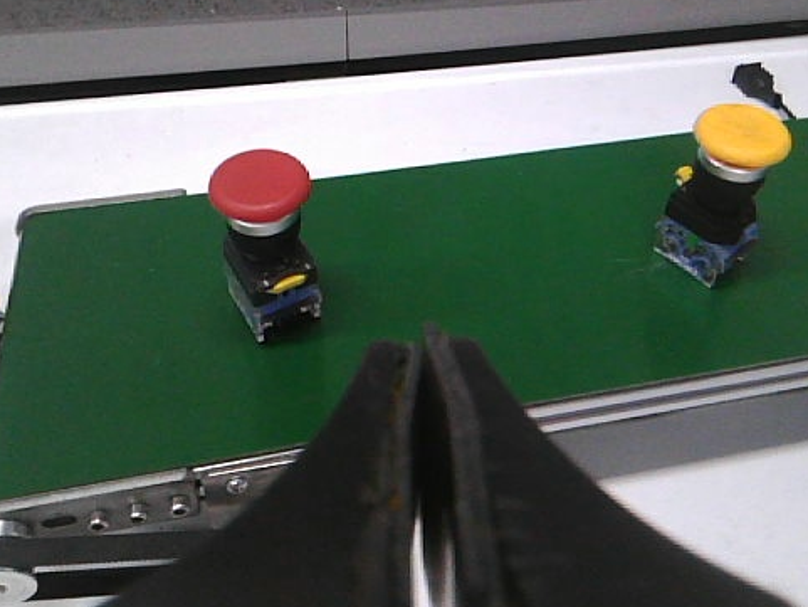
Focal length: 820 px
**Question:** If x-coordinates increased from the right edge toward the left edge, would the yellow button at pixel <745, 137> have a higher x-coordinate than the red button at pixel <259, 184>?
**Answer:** No

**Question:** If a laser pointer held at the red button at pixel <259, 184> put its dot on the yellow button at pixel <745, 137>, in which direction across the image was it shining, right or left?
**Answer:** Right

